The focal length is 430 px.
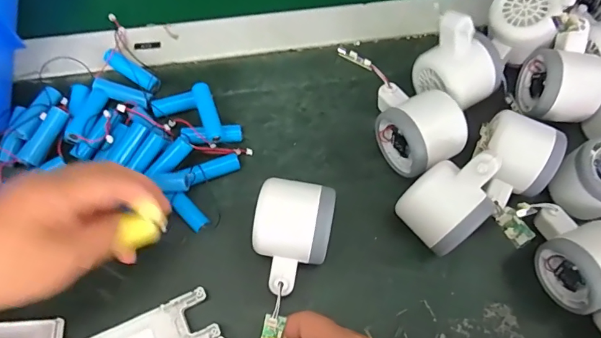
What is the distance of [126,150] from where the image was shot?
0.356 m

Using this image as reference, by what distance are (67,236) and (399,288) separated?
237 millimetres

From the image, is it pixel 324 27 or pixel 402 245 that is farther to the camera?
pixel 324 27

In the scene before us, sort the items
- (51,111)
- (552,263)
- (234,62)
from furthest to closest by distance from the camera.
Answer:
(234,62), (51,111), (552,263)

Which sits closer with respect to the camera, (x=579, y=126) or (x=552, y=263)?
(x=552, y=263)

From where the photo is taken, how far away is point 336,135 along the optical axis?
0.389 metres

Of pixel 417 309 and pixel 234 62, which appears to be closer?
pixel 417 309

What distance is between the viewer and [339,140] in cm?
38.8

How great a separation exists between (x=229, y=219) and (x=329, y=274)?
0.305 ft

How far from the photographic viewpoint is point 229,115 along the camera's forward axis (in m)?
0.393

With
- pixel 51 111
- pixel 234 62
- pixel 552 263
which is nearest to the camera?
pixel 552 263

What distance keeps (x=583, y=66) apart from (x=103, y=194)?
15.06 inches

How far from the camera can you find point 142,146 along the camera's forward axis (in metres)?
0.359

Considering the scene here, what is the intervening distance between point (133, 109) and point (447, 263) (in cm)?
28.9

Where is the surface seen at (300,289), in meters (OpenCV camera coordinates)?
(0.000, 0.097, 0.339)

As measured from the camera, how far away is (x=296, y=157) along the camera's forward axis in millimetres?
381

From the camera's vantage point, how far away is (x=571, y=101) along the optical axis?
35.9 cm

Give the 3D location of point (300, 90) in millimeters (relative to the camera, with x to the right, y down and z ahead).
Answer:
(1, -71, 407)

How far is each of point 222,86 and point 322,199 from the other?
0.157 meters

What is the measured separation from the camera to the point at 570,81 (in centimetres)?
35.8

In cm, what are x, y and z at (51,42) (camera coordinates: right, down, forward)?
(-22.5, -11.3, 41.6)

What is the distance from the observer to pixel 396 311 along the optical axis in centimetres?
33.2

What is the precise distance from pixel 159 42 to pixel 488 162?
12.00 inches
